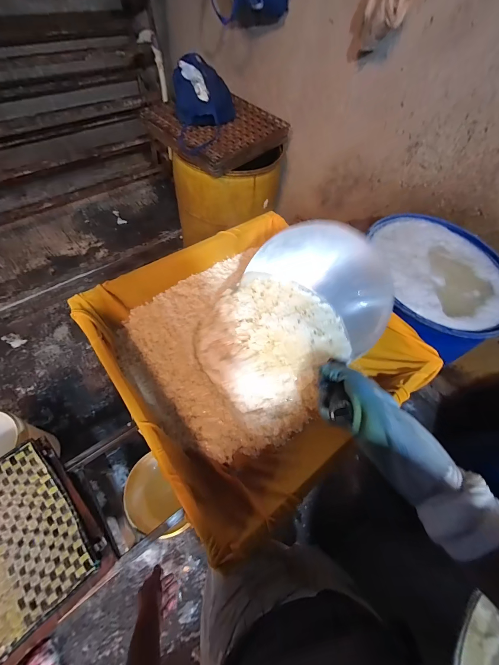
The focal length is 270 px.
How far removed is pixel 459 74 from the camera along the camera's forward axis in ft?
2.889

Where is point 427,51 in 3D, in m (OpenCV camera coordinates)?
(0.597, -0.948, 0.906)

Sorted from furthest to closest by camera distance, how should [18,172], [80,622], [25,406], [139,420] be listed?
[18,172]
[25,406]
[80,622]
[139,420]

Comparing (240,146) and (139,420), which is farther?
(240,146)

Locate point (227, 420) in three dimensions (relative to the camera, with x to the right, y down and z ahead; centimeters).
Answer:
(-4.3, 16.8, 51.6)

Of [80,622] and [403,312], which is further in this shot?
[80,622]

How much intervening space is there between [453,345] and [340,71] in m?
1.197

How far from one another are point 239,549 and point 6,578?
35.36 inches

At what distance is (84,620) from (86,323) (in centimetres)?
133.7

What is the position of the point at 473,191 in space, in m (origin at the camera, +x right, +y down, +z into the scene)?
(0.851, -0.537, 1.024)

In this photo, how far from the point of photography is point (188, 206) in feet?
4.782

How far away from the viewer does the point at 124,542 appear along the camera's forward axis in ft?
3.855

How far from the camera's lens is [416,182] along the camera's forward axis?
44.83 inches

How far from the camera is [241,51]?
4.529 feet

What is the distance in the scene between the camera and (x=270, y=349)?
0.562 metres

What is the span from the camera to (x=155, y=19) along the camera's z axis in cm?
154.8

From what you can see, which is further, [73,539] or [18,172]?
[18,172]

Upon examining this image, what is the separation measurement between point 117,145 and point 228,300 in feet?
6.695

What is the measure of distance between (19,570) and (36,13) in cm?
252.1

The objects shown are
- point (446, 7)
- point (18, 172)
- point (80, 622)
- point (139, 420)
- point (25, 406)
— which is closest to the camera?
point (139, 420)

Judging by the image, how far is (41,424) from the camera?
1414mm

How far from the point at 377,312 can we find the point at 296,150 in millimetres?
1285

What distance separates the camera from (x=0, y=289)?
174.0cm
